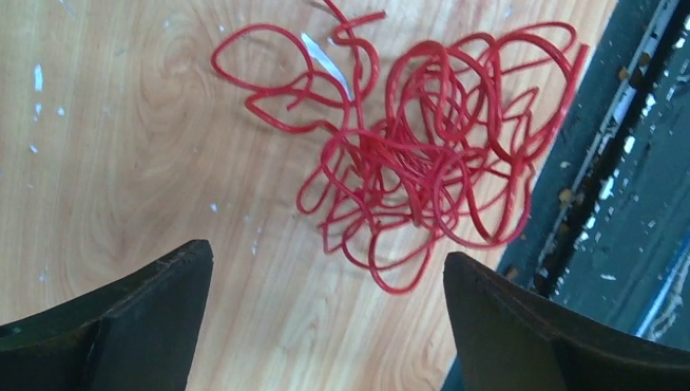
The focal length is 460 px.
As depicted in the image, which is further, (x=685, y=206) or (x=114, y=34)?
(x=685, y=206)

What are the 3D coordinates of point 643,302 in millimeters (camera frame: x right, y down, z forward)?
(165, 59, 255)

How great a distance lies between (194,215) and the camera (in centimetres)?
18.8

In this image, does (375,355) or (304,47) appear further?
(375,355)

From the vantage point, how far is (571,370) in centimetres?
7.3

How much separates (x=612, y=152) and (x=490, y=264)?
82 millimetres

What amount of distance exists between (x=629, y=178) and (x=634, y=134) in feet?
0.07

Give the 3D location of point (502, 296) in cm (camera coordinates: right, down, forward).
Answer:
(3.5, 2.3, 10.3)

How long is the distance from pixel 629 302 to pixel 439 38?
18.3 cm

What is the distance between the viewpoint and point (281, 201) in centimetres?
19.4

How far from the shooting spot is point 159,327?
0.10 m

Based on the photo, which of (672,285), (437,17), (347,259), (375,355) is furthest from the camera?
(672,285)

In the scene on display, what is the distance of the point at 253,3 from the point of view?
0.17m

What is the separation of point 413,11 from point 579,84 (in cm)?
8.6

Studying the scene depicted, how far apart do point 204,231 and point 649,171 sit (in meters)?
0.22

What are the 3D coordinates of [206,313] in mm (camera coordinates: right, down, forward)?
(-63, 53, 202)

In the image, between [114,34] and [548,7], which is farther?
[548,7]

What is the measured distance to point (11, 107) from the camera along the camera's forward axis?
161mm

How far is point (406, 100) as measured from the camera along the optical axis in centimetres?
19.0

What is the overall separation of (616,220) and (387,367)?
13.9 cm

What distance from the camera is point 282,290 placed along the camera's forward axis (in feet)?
0.68

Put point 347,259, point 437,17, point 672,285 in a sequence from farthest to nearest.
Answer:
point 672,285 > point 347,259 > point 437,17

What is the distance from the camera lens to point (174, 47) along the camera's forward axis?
0.546ft
